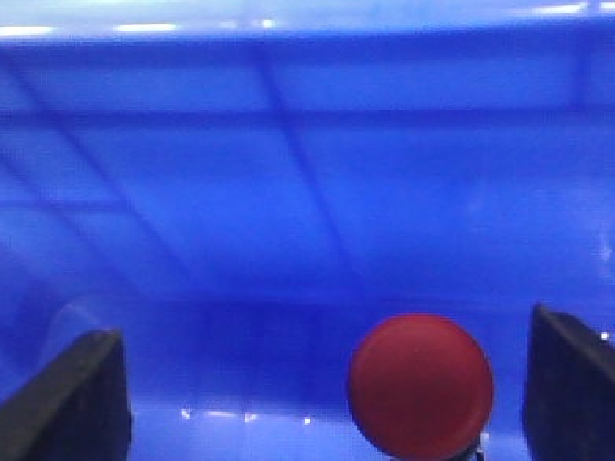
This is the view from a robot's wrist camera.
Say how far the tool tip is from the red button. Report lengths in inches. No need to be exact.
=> 4 in.
